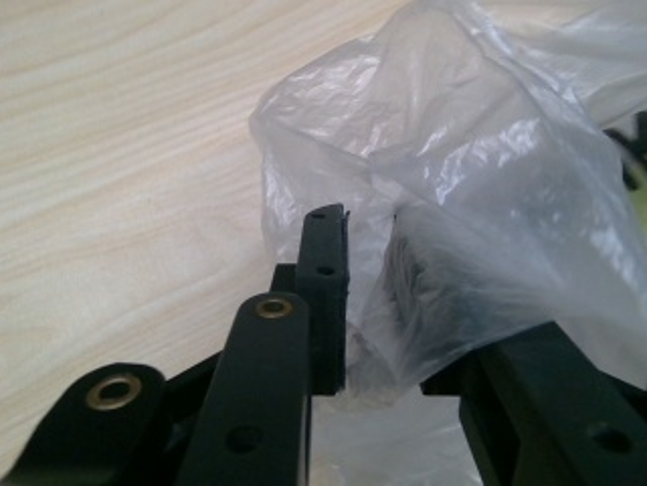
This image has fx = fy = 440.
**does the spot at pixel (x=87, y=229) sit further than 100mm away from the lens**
yes

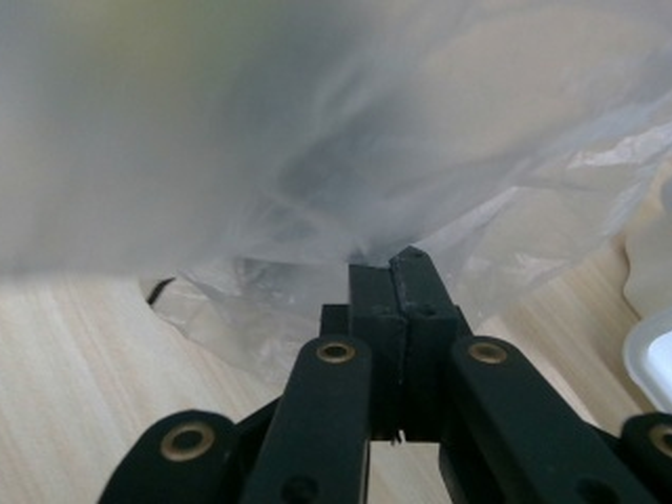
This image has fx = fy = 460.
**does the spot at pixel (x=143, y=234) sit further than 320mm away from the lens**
no

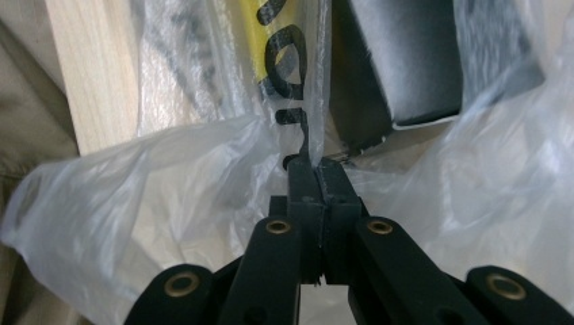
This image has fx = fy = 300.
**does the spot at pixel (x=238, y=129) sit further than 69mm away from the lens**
yes

